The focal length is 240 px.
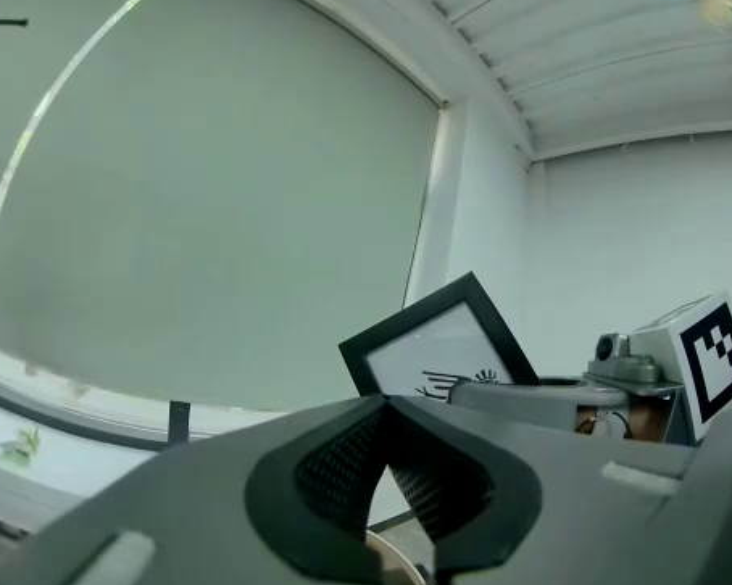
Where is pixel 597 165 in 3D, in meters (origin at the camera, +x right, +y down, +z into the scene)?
(2.047, -1.120, 1.456)

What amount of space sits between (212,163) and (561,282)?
7.753 ft

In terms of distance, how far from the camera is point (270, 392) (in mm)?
952

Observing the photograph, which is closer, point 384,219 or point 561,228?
point 384,219

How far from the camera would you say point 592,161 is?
149.0cm

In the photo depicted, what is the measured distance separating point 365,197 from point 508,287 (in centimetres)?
125.0

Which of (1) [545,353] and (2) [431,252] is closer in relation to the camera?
(2) [431,252]

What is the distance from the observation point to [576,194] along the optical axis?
1.606 metres

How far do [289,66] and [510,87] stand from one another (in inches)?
68.44

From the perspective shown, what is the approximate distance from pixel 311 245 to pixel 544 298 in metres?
1.839

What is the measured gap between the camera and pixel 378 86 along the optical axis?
1157 mm

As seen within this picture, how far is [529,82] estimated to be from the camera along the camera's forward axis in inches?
50.32

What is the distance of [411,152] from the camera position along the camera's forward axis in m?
1.334

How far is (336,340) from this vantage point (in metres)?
1.122

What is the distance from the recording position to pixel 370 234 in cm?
119.9

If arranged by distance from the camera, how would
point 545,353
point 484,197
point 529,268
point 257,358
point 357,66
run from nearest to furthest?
point 257,358 → point 357,66 → point 484,197 → point 545,353 → point 529,268

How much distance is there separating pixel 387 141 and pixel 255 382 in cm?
137.2

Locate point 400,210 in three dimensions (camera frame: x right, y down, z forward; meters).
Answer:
(0.191, -0.462, 1.307)

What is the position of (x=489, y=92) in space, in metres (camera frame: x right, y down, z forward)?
(0.888, -1.475, 1.331)

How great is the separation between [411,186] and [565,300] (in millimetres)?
1506

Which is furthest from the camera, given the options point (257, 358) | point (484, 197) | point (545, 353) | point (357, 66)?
point (545, 353)

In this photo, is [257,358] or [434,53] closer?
[257,358]

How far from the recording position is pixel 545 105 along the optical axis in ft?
4.626
